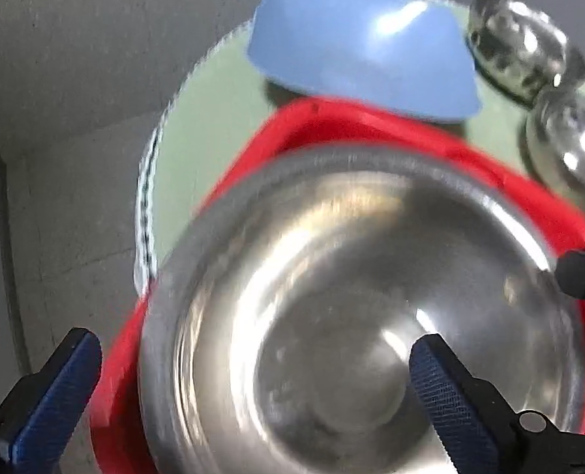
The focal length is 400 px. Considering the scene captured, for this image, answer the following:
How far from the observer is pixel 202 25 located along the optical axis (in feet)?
4.162

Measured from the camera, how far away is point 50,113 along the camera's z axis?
3.923 feet

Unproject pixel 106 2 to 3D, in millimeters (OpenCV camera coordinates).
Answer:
(-558, -719, 988)

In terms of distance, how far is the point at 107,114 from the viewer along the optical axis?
136.4cm

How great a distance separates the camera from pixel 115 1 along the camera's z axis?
1002 millimetres

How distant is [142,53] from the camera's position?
1.230 meters

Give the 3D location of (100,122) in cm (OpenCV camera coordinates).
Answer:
(-72.7, -43.6, 137.0)

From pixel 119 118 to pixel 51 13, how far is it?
55.7 cm

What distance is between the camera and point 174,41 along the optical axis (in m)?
1.263

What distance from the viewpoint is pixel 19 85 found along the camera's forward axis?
102.1 centimetres

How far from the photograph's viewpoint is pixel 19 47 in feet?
2.990

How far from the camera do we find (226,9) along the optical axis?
126.4 cm

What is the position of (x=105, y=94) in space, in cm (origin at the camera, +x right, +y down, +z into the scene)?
(-66.8, -51.5, 128.0)
